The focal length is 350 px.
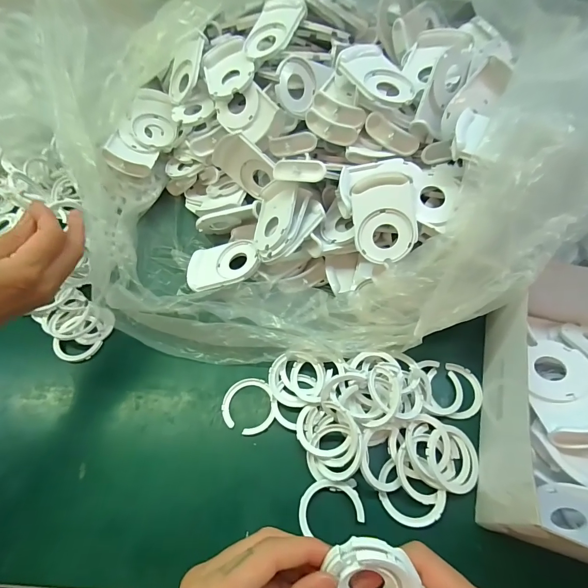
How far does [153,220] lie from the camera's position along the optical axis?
468 millimetres

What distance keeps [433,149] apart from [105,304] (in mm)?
383

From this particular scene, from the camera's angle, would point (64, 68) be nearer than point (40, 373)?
No

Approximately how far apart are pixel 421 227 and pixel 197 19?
355mm

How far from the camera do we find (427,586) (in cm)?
20.2

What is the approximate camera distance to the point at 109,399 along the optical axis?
346mm

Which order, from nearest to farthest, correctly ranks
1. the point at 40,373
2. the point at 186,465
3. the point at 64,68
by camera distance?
1. the point at 186,465
2. the point at 40,373
3. the point at 64,68

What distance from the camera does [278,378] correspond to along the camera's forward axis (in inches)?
13.43

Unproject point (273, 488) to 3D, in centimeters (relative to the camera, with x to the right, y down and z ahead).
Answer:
(-1.7, 16.2, 29.5)

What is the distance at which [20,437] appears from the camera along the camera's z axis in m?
0.324

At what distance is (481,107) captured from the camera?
1.102 ft

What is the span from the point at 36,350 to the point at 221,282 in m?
0.203

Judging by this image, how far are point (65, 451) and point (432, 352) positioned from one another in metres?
0.385

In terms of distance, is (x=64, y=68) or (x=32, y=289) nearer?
(x=32, y=289)

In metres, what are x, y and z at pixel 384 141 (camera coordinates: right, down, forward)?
(0.091, -0.153, 0.355)

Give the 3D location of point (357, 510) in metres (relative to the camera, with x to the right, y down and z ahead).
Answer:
(0.050, 0.170, 0.277)

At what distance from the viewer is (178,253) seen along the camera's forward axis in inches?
17.12

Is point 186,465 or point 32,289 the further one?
point 186,465

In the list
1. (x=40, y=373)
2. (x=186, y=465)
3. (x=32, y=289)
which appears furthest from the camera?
(x=40, y=373)

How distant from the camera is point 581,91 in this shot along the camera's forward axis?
30.0 centimetres

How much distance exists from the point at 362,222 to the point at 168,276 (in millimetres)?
236

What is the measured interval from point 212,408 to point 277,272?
0.526 feet

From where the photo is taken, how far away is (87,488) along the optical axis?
0.996 feet
